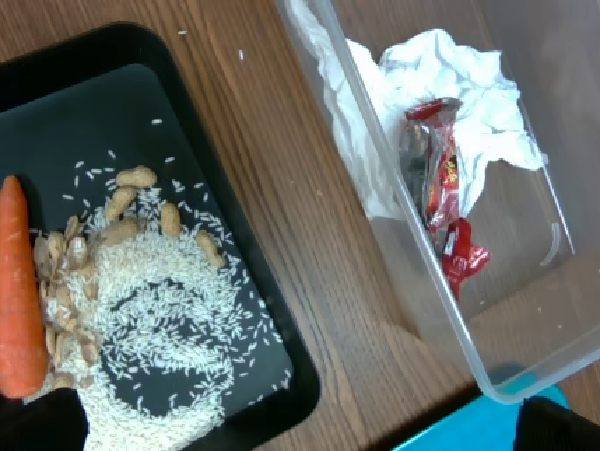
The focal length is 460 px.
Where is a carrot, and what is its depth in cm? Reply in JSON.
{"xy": [18, 357], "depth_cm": 26.9}
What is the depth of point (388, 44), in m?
0.342
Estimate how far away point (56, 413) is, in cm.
8.5
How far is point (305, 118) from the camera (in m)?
0.333
